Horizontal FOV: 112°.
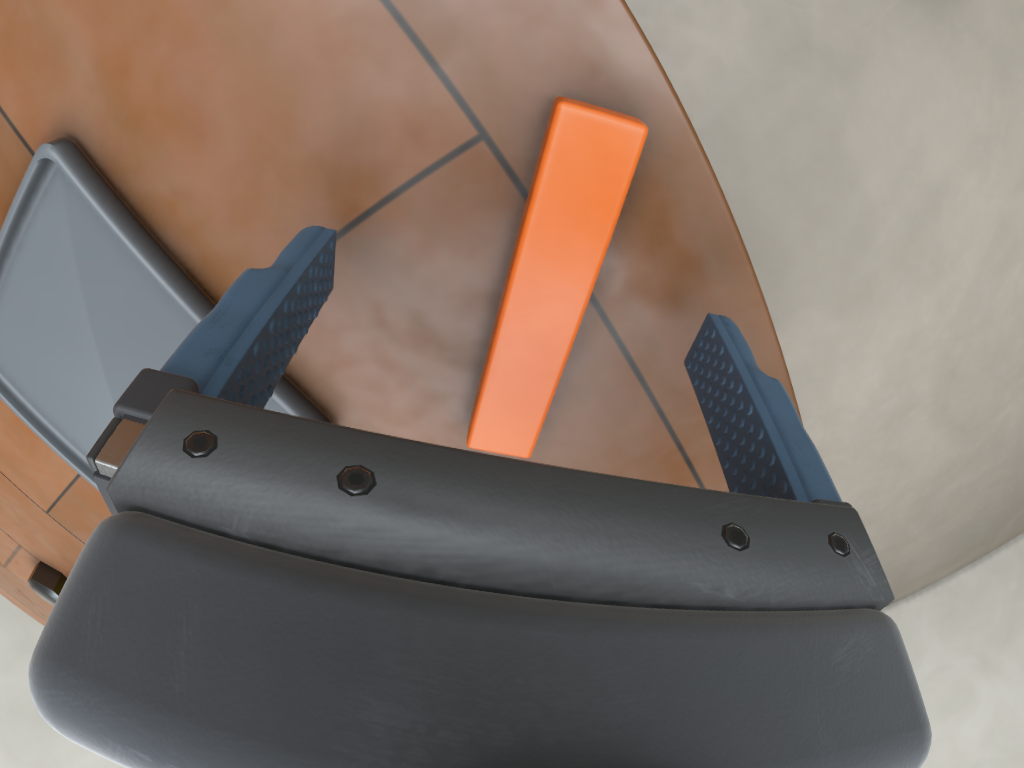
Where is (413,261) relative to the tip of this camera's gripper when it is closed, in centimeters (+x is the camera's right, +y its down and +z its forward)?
(-3.5, -1.5, 1.5)

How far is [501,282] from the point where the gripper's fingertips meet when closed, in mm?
22

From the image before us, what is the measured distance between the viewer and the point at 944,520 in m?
1.74

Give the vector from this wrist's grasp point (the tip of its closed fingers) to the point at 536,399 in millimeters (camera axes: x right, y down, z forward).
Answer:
(6, 31, 34)

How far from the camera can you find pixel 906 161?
2.871 ft

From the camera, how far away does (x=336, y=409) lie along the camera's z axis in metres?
0.21

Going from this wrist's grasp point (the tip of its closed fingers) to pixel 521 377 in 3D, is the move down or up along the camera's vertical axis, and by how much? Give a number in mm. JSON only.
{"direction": "down", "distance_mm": 23}

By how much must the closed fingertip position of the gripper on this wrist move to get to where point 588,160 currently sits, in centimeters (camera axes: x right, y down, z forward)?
(1.7, -3.5, -1.9)

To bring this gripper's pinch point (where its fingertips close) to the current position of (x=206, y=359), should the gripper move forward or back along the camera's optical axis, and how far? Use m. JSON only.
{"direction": "back", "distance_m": 0.066}

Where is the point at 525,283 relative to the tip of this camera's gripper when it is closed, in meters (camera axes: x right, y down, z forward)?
(0.001, -0.005, 0.006)

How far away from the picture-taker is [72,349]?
18.3 cm

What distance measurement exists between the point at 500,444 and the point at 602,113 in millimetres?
123

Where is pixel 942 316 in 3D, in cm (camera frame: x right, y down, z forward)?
(120.2, -18.9, 111.6)

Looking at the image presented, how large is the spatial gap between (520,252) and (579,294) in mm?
23

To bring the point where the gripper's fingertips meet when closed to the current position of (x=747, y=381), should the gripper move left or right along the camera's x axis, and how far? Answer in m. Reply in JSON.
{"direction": "right", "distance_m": 0.057}

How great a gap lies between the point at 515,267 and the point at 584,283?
0.070 ft

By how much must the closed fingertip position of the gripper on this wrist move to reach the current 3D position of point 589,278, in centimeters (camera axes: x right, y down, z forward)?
(2.0, -0.6, 0.4)

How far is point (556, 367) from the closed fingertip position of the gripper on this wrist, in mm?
34

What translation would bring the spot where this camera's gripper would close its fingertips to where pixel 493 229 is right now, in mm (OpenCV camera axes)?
(-9, -23, 8)

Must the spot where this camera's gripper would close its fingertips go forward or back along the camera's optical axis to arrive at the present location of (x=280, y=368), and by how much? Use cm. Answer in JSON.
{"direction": "back", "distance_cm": 3.7}
